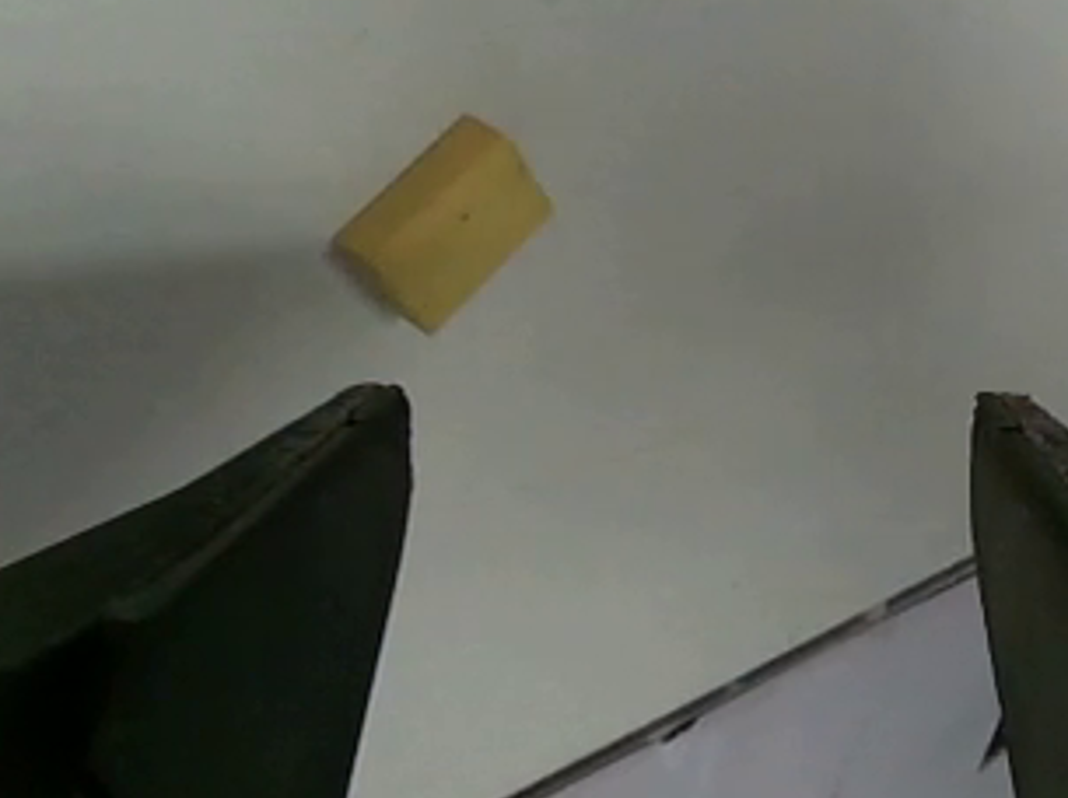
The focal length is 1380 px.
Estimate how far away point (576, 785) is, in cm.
35.2
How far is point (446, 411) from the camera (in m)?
0.267
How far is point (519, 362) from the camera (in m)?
0.277
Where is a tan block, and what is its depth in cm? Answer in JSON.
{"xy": [467, 201], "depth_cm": 23.5}
